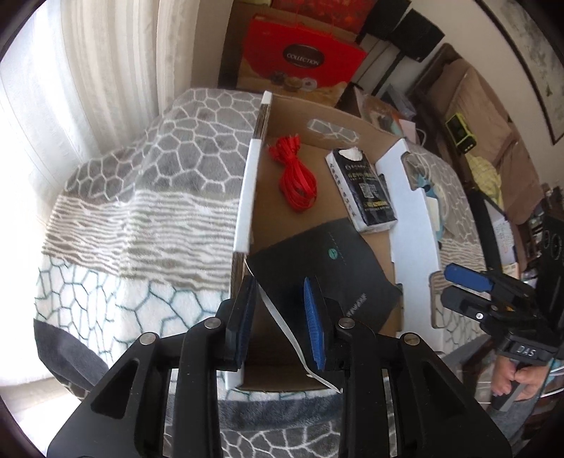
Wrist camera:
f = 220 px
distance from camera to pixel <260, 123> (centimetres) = 18.6
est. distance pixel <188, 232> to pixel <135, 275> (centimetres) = 6.2
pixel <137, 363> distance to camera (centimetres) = 5.1
